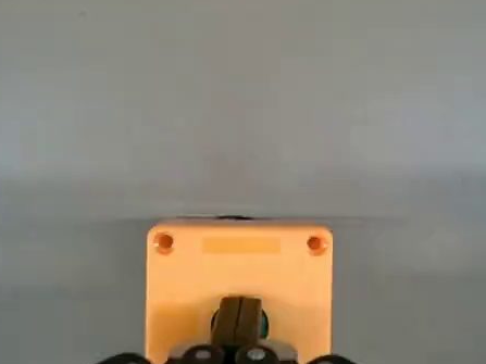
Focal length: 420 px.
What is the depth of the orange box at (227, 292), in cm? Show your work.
True size ≈ 7.5 cm
Edges: (146, 292), (332, 292)
Size in pixels = 332 - 146 = 186 px
Depth = focal length × true size / size in pixels = 420 × 7.5 / 186 = 16.9 cm
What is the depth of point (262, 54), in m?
0.23
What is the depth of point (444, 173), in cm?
23.9
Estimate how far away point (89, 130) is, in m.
0.23
